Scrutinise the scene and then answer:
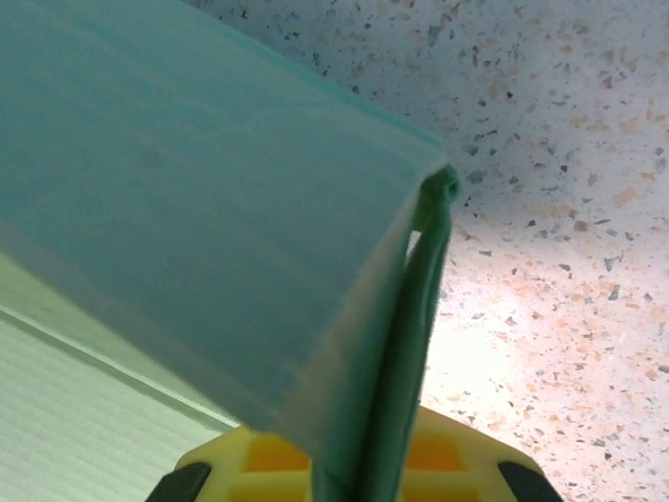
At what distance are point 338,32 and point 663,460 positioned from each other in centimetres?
15.4

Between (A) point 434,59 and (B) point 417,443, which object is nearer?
(B) point 417,443

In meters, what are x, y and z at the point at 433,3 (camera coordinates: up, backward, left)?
(0.056, -0.099, -0.023)

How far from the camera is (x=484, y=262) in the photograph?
4.74 inches

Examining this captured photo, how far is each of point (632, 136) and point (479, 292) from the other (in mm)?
53

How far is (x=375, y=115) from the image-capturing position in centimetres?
11.0

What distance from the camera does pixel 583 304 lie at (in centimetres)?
11.7

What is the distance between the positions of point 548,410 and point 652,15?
0.108 m

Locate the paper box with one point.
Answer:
(188, 198)

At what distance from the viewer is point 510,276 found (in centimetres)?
12.0

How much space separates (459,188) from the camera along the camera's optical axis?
114 millimetres

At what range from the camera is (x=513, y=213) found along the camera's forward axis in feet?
0.371

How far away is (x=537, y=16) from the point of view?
9.5 centimetres

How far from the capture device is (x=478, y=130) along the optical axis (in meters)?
0.107

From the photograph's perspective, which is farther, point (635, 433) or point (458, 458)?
point (635, 433)

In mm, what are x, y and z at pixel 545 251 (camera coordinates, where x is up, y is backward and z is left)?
(0, -114, -55)

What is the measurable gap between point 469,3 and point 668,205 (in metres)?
0.067

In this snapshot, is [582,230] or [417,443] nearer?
[417,443]
